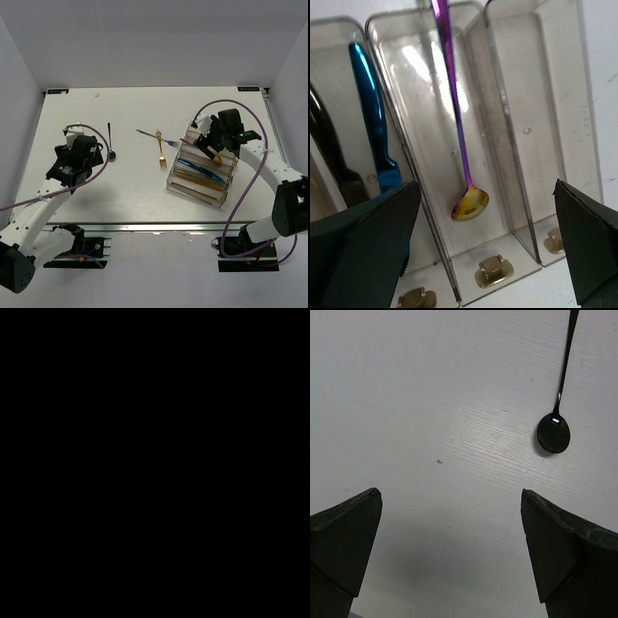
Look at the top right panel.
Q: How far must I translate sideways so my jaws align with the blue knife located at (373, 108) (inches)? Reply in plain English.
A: The side-to-side move that centers the gripper on the blue knife located at (373, 108) is 3.9 in left.
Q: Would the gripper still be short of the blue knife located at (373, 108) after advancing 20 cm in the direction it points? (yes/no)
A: no
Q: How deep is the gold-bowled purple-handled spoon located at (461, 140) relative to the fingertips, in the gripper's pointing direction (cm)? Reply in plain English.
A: The forward offset of the gold-bowled purple-handled spoon located at (461, 140) from the gripper's fingertips along the approach axis is 8.2 cm.
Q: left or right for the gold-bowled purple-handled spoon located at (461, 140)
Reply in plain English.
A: The gold-bowled purple-handled spoon located at (461, 140) lies to the gripper's left.
